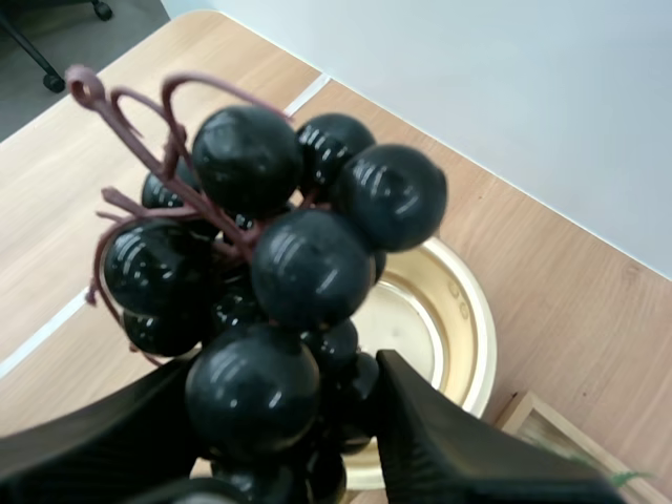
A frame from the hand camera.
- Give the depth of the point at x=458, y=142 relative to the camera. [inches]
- 14.7 in
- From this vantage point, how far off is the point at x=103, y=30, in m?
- 1.554 m
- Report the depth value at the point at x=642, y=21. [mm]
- 206 mm
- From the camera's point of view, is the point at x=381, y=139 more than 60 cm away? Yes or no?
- No
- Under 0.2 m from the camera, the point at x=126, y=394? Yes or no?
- Yes
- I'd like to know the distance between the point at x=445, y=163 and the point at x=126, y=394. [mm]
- 339 mm
